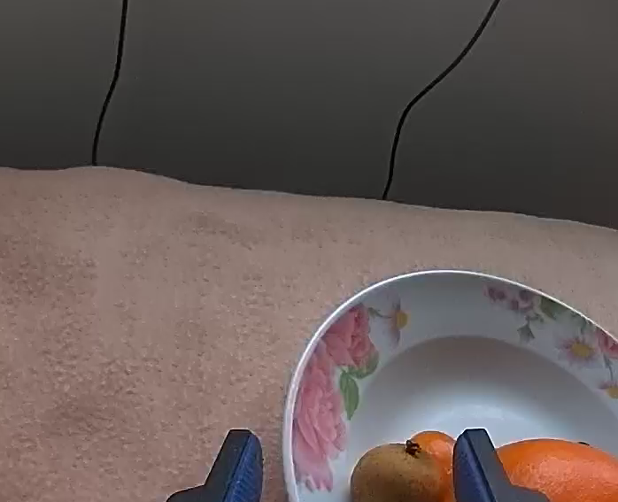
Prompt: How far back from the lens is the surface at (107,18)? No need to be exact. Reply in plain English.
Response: Roughly 33 centimeters.

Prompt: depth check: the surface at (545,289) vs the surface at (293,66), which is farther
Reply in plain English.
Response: Farther: the surface at (293,66)

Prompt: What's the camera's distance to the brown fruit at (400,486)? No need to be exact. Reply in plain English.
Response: About 14 centimeters.

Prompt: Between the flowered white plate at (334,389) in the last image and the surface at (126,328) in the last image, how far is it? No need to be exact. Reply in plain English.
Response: The distance is about 8 centimeters.

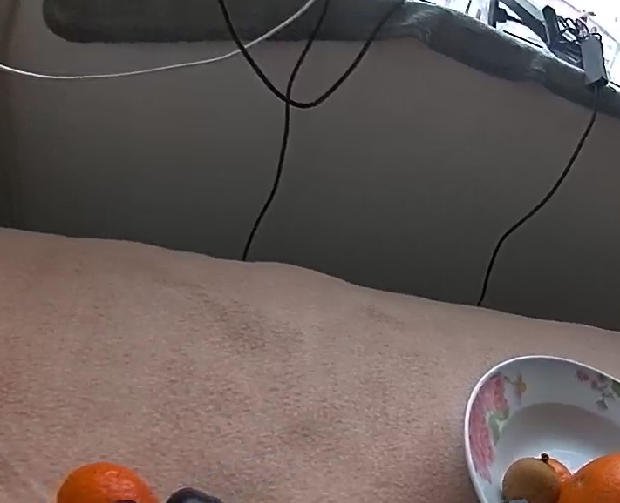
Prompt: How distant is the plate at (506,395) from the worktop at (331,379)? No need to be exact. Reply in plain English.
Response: The distance is about 9 centimeters.

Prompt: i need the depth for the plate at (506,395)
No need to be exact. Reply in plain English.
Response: Its depth is about 26 centimeters.

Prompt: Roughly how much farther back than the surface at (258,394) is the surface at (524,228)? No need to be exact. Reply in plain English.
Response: Roughly 25 centimeters.

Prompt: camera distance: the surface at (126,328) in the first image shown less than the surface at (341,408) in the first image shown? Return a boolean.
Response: false

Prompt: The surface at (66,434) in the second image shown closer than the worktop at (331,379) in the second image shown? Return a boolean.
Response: true

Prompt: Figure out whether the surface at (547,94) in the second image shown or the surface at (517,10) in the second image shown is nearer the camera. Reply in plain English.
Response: The closer one is the surface at (547,94) in the second image shown.

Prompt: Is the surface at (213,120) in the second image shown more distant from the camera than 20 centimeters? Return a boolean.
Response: true

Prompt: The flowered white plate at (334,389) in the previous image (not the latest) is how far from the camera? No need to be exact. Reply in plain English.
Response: Approximately 17 centimeters.

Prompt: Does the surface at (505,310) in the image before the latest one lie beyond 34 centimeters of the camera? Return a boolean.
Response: false

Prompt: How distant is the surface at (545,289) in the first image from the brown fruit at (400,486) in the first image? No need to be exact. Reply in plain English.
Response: Best guess: 19 centimeters.

